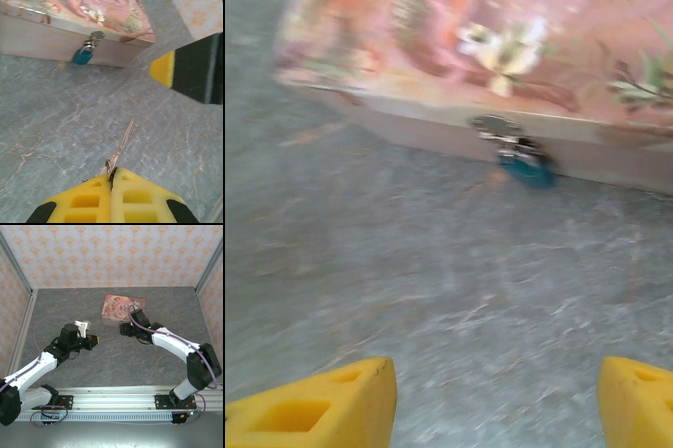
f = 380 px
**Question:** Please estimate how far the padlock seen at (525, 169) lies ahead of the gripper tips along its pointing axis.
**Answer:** 10.7 cm

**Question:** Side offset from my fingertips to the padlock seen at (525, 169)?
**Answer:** 1.4 cm to the right

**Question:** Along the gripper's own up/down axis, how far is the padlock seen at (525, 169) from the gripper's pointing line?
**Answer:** 2.0 cm up

